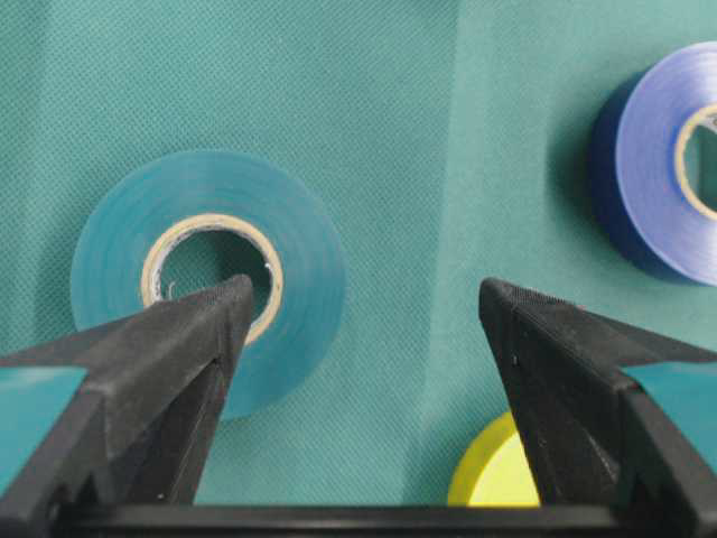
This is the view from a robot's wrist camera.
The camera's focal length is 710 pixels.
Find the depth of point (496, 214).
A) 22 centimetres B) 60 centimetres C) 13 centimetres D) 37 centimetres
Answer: A) 22 centimetres
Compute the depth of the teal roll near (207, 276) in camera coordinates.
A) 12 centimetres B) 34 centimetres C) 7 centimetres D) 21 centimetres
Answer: D) 21 centimetres
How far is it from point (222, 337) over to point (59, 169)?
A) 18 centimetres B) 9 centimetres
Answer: B) 9 centimetres
